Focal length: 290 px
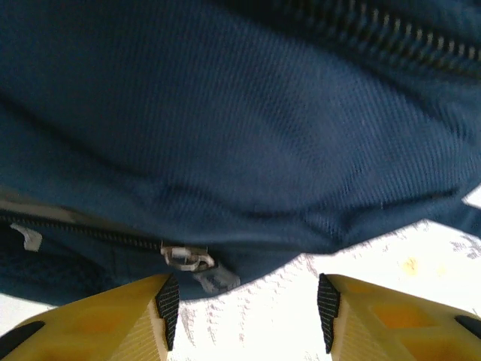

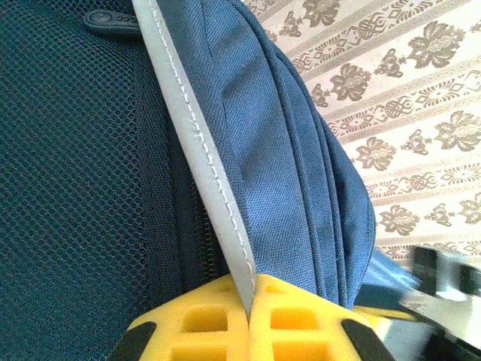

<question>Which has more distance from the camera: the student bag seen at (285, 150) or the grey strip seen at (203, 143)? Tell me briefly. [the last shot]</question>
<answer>The student bag, it's more distant.</answer>
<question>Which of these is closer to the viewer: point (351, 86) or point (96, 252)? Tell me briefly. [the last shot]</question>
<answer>It's point (96, 252).</answer>
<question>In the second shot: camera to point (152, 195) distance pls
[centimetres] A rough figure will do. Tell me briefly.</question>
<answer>That's 10 cm.</answer>
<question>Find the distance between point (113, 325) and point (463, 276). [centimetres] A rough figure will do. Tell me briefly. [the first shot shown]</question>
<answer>I get 25 cm.</answer>
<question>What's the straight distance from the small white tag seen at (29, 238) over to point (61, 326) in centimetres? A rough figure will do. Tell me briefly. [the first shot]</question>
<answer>Close to 12 cm.</answer>
